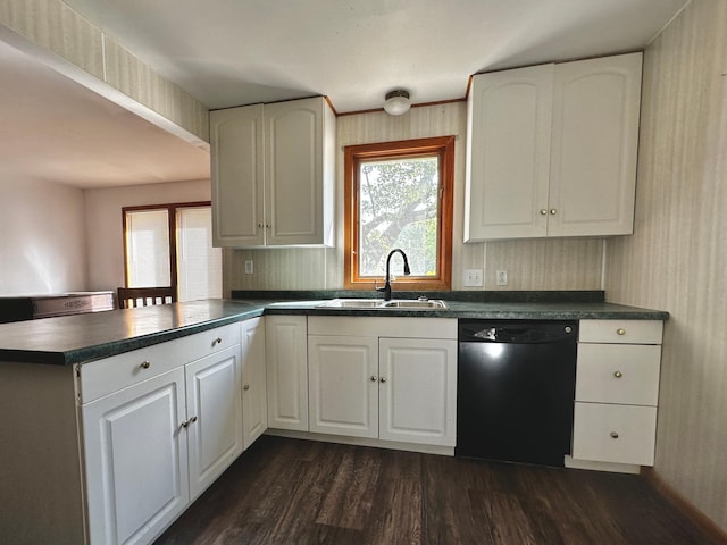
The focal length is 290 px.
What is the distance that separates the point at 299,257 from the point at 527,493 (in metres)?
1.99

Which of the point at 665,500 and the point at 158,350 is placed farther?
the point at 665,500

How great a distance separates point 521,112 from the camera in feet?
5.61

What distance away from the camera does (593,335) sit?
1465 millimetres

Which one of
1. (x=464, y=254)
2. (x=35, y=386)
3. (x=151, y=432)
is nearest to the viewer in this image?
(x=35, y=386)

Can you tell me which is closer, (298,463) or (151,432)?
(151,432)

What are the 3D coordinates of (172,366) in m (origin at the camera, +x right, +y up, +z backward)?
(-0.75, -0.37, -1.12)

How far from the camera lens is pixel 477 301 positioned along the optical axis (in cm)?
202

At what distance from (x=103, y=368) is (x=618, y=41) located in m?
2.68

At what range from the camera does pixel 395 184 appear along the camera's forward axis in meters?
2.22

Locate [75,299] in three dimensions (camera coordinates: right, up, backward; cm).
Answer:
(-336, -31, -337)

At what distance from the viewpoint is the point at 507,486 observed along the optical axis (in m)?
1.43

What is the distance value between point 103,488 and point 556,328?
1925 millimetres

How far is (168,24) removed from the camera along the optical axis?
4.52 feet

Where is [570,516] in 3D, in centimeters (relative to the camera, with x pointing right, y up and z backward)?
(90, -106, -125)

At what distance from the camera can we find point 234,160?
2.10 m

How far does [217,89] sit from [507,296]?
2.38 meters

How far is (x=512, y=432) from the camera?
1.55 meters

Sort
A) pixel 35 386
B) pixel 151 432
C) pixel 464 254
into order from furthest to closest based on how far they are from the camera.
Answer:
pixel 464 254, pixel 151 432, pixel 35 386

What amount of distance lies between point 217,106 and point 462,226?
6.44 ft

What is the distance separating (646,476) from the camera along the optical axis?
1.47 metres

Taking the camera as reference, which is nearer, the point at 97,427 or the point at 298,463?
the point at 97,427

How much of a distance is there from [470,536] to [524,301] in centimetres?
134
